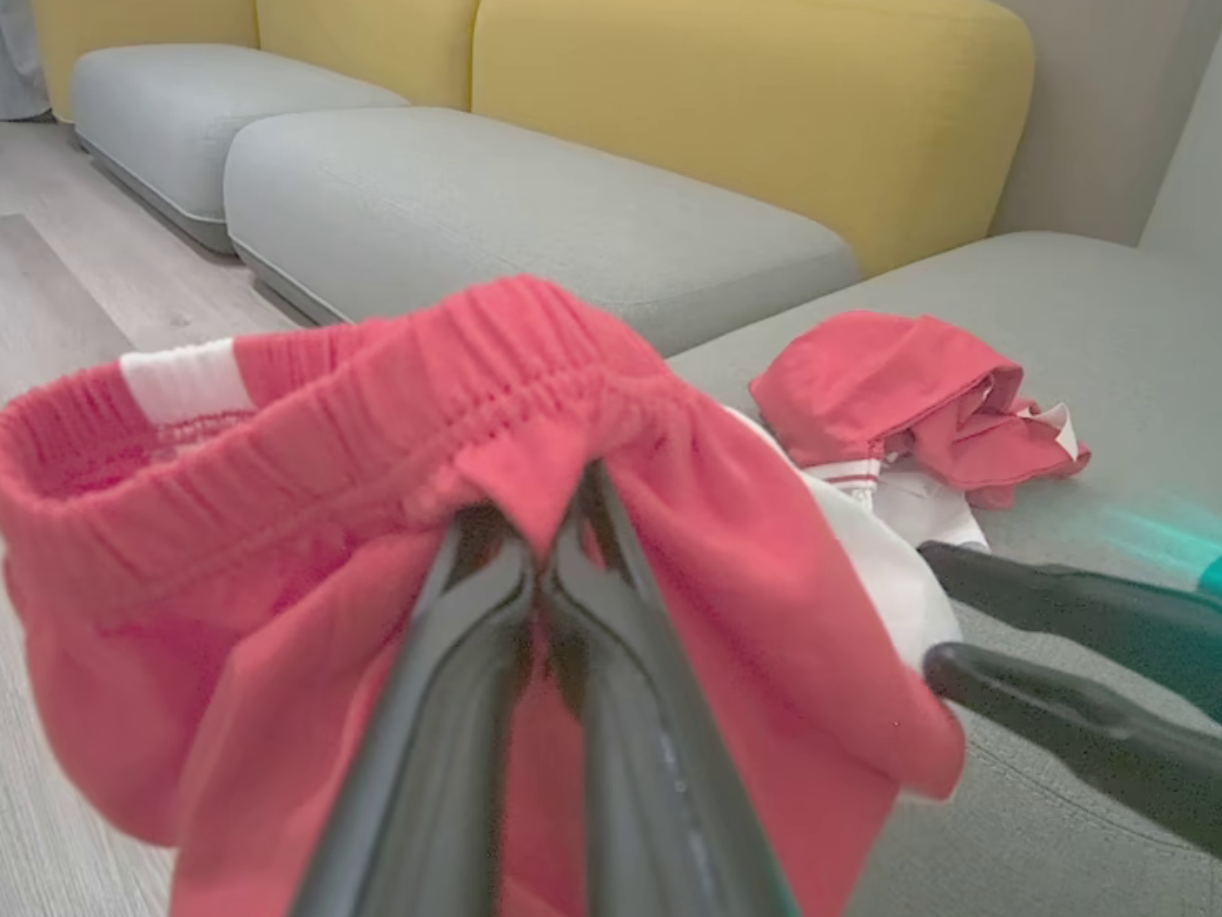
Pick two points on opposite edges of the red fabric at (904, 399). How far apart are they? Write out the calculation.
Actual size ≈ 19.6 cm
Edge pixels: (767, 370), (1055, 433)
Size in pixels = √((1055 - 767)² + (433 - 370)²) = 295 px
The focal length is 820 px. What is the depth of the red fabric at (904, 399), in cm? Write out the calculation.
Distance from the camera = focal length × actual size / size in pixels = 820 × 19.6 / 295 = 54.5 cm
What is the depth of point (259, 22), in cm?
262.6
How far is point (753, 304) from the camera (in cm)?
104.8
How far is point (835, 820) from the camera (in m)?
0.135
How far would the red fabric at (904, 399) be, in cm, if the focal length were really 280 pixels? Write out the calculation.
Distance from the camera = focal length × actual size / size in pixels = 280 × 19.6 / 295 = 18.6 cm
